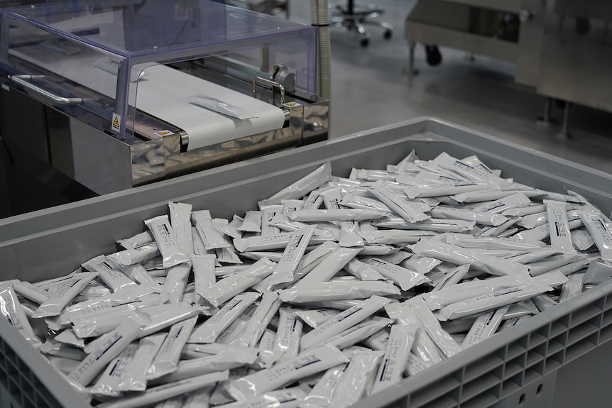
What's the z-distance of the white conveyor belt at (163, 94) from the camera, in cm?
285 centimeters
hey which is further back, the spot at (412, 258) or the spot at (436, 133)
the spot at (436, 133)
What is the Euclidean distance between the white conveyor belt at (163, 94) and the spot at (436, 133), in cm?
80 centimeters
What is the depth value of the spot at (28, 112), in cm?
292 centimeters
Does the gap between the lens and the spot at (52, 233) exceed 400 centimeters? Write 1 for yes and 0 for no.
0
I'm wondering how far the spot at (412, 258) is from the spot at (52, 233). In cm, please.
84 centimeters
